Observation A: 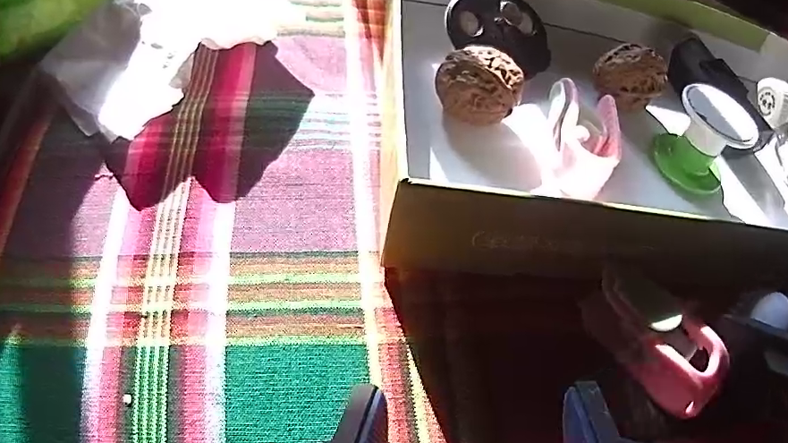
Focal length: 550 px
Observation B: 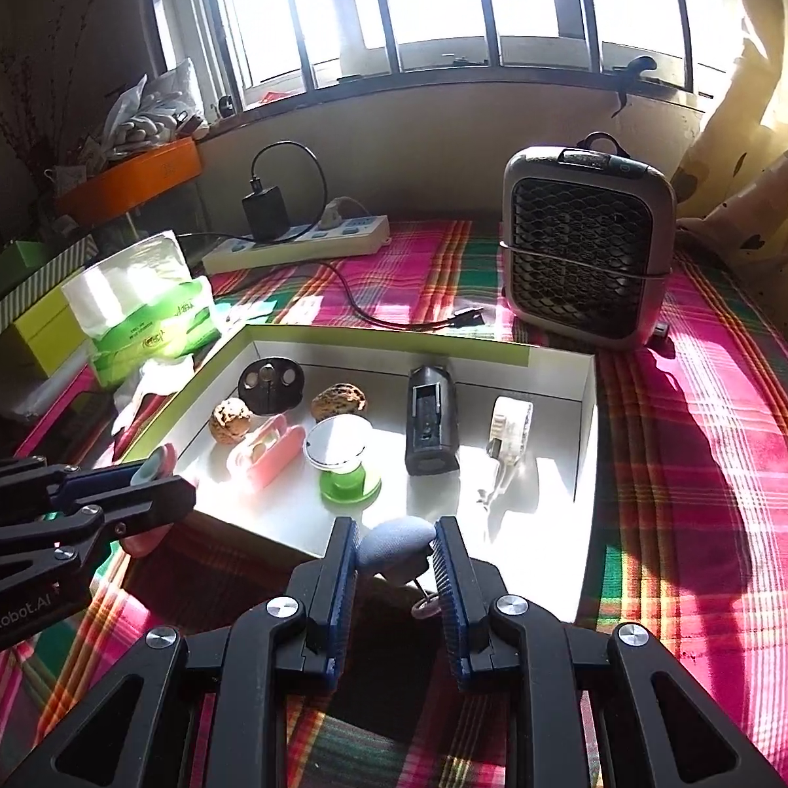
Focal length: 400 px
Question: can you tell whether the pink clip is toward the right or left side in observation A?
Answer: Right.

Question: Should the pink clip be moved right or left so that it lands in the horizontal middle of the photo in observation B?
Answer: Right.

